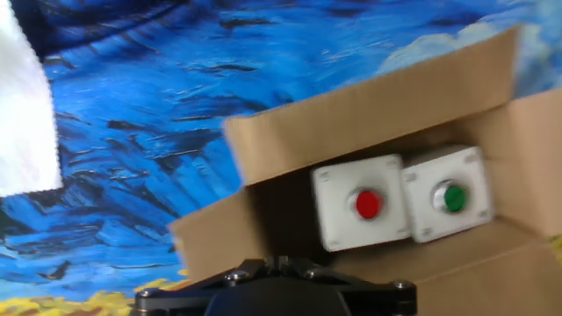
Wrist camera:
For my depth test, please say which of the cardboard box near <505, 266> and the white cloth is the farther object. The white cloth
